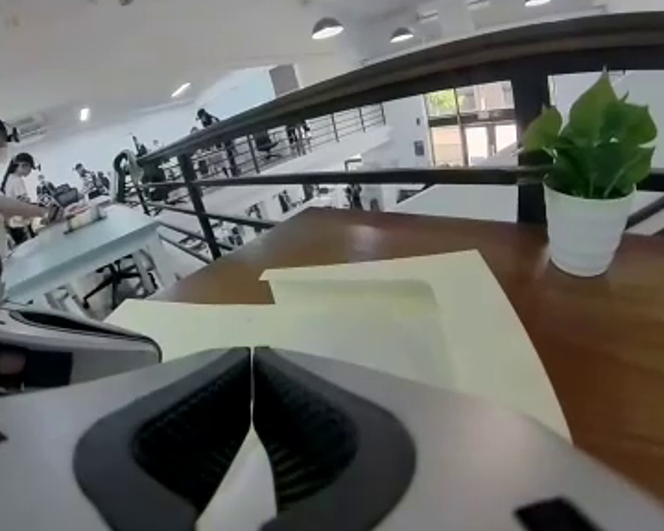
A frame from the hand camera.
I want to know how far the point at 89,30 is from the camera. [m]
It's about 1.796m away.
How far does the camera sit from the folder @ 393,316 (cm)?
It's roughly 29.6cm from the lens.
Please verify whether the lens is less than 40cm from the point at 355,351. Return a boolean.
True
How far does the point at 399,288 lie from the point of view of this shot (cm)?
About 28.1cm.
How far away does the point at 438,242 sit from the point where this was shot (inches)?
It's roughly 17.1in from the lens.
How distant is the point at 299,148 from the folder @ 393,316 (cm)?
My estimate is 562.6cm.
